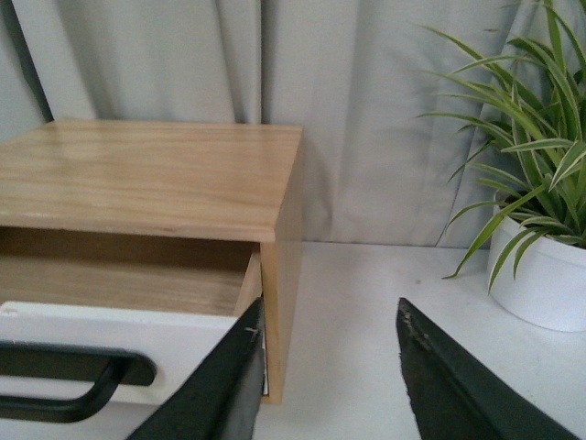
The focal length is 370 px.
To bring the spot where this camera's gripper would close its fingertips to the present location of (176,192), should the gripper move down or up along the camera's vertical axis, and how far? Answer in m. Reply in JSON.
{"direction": "up", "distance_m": 0.049}

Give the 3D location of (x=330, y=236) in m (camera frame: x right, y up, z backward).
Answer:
(0.062, -0.019, -0.612)

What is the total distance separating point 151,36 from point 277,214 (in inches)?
13.31

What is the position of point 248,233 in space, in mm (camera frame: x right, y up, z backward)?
(-32, -6, -261)

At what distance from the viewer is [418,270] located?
0.56 m

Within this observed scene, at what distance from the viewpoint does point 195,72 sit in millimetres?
467

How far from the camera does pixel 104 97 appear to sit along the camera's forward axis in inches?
20.38

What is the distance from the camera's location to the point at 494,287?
48.8cm

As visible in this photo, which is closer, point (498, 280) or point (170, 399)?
point (170, 399)

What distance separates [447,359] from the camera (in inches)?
2.90

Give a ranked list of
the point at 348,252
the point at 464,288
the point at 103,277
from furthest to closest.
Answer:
the point at 348,252
the point at 464,288
the point at 103,277

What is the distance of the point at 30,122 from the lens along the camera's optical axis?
52.1 centimetres

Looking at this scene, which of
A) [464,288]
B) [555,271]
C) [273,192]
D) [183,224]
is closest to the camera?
[183,224]

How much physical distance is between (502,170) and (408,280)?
19.8 centimetres

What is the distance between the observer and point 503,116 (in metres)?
0.45

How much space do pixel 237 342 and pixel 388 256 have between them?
537 millimetres

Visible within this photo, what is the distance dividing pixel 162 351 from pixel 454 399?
0.598ft

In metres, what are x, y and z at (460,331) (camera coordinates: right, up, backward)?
(0.210, -0.134, -0.457)

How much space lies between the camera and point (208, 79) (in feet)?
1.53

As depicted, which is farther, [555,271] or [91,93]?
[91,93]

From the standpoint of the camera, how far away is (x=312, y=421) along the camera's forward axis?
35.6 cm

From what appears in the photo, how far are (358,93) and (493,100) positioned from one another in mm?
162

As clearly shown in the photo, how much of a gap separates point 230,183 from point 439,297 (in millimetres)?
346

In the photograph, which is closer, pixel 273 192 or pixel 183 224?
pixel 183 224

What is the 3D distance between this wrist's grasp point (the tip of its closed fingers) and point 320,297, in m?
0.42

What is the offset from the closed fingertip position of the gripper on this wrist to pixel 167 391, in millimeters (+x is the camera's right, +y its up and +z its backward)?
(-88, -83, -128)

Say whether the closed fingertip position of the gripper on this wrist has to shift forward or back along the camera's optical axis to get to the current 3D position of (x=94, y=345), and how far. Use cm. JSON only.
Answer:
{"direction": "forward", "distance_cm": 11.3}
